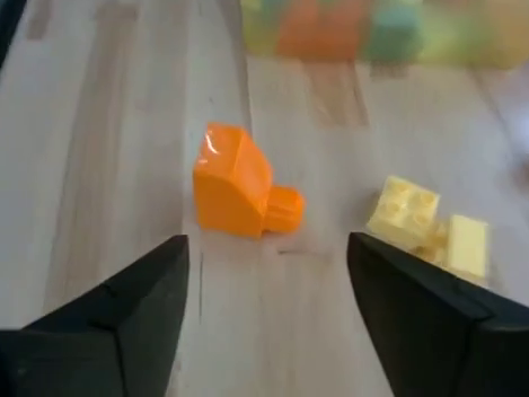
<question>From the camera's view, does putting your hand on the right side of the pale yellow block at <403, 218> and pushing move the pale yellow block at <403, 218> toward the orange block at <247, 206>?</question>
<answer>Yes</answer>
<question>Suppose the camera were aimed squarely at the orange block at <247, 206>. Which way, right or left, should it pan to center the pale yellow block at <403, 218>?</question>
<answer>Right</answer>
